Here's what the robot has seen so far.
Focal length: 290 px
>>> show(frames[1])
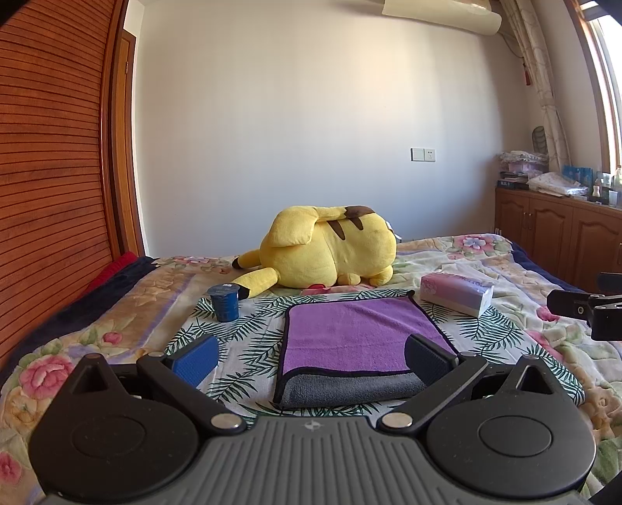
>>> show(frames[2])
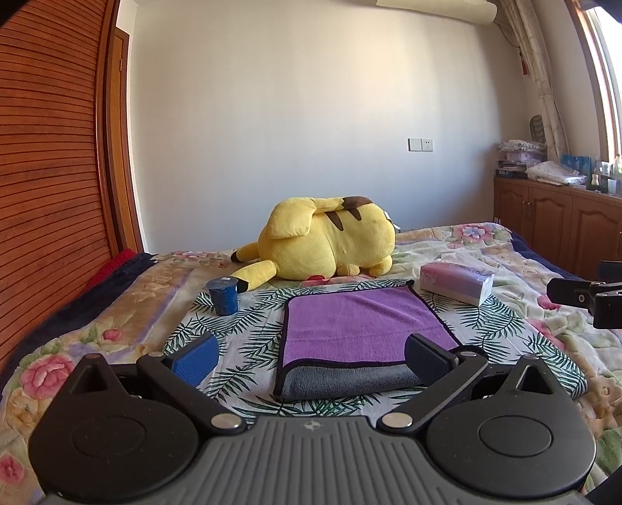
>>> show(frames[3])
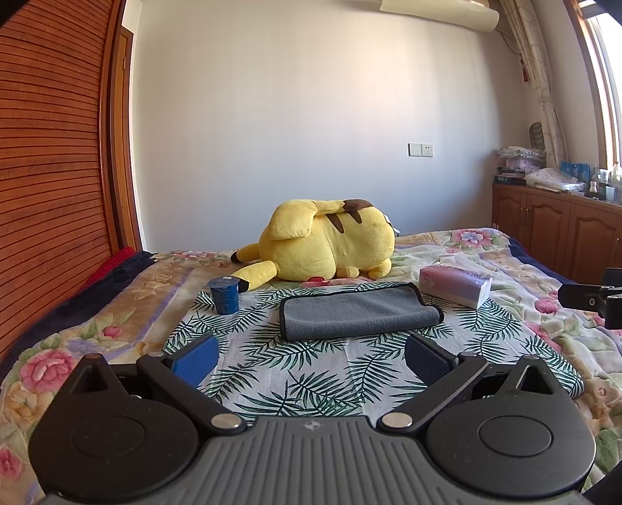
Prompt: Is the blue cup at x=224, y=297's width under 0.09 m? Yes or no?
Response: Yes.

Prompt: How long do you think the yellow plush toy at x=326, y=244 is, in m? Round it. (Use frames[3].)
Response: 0.38 m.

